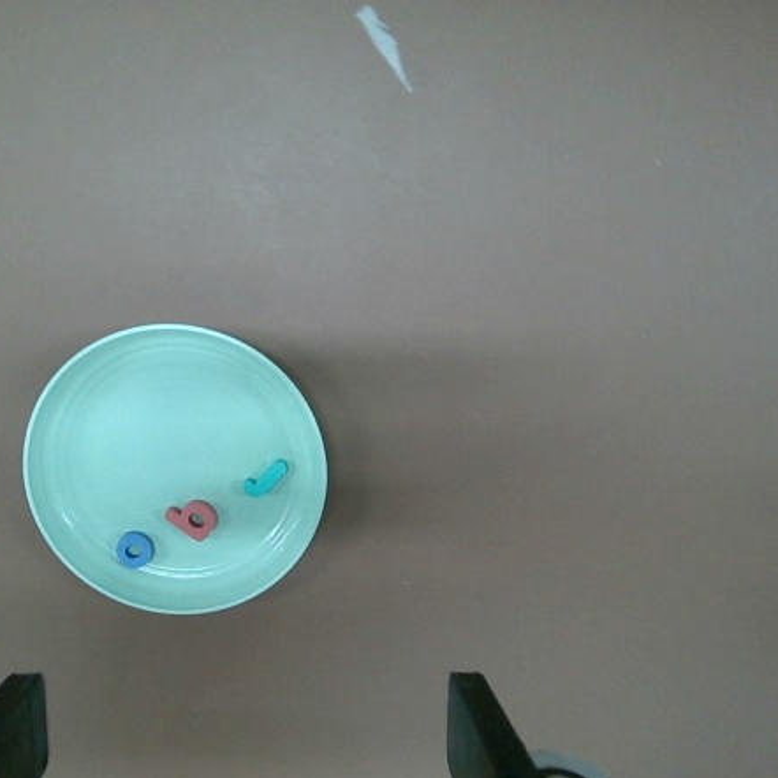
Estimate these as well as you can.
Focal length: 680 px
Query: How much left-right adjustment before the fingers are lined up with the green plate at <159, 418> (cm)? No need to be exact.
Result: 8 centimetres left.
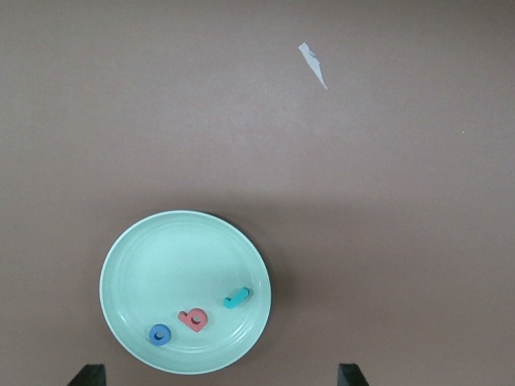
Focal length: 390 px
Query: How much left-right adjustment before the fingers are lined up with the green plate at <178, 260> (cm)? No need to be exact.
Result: 7 centimetres left.
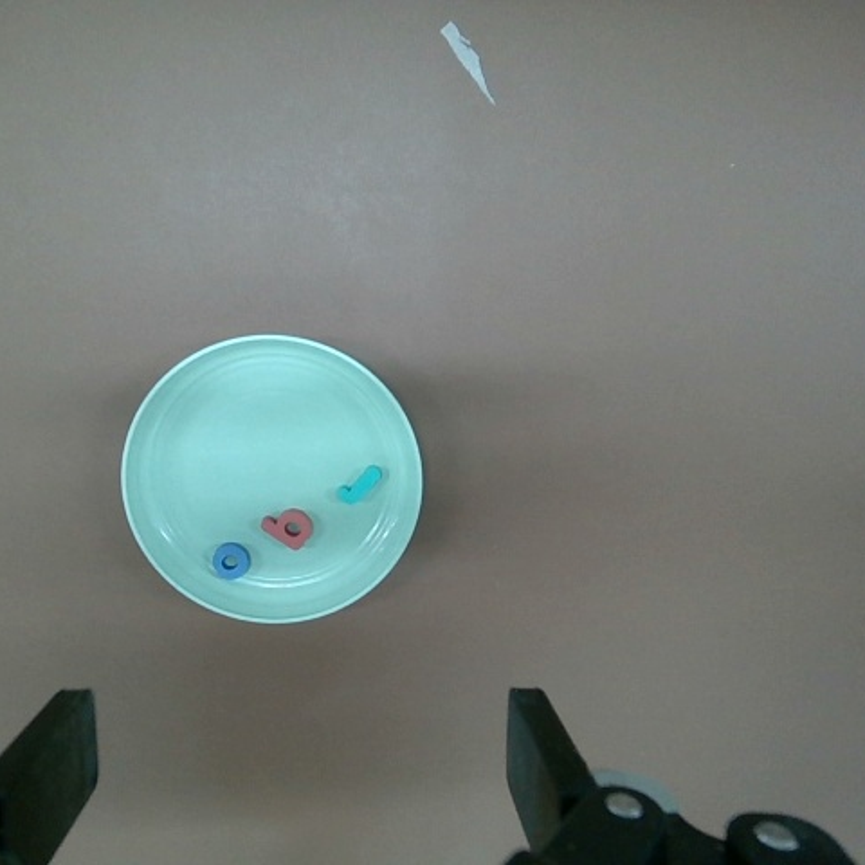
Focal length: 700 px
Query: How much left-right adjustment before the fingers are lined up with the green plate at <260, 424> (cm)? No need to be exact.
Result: 5 centimetres left.
